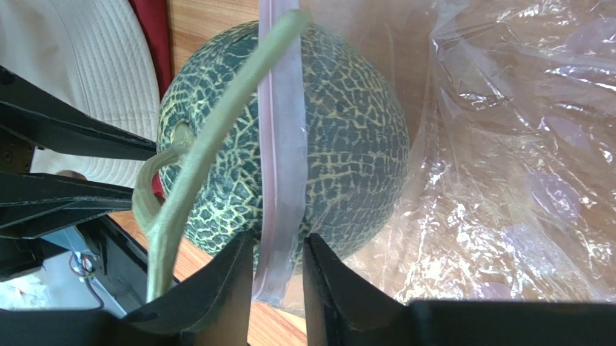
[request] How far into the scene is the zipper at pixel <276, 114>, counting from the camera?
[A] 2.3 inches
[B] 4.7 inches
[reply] B
